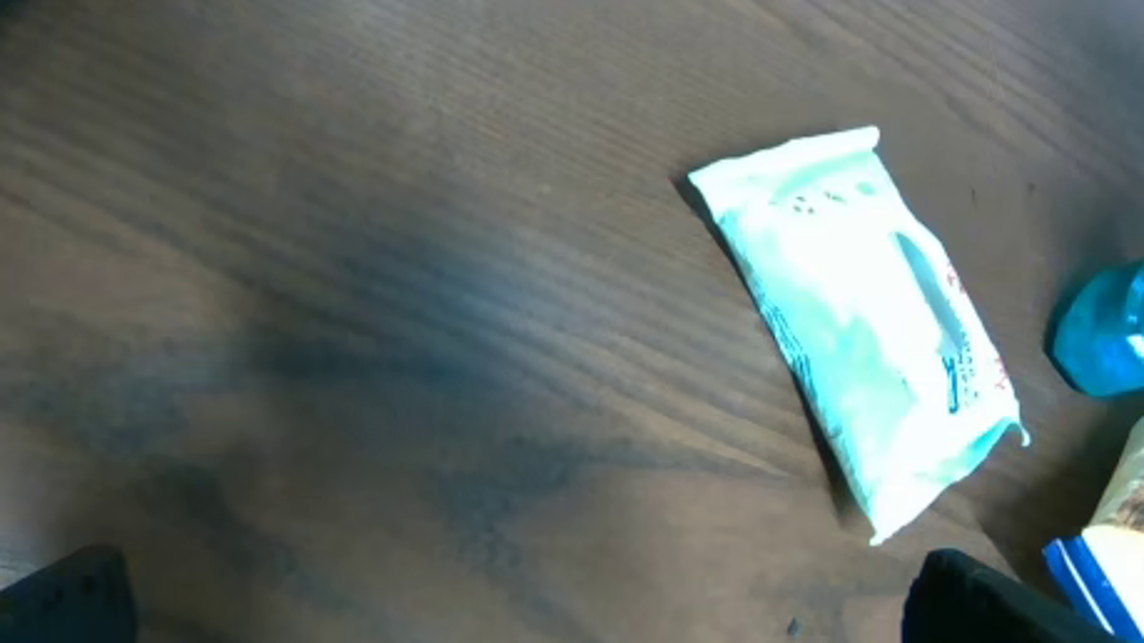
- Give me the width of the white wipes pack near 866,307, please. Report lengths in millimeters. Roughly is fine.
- 57 millimetres
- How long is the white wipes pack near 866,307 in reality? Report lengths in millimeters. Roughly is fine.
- 115 millimetres
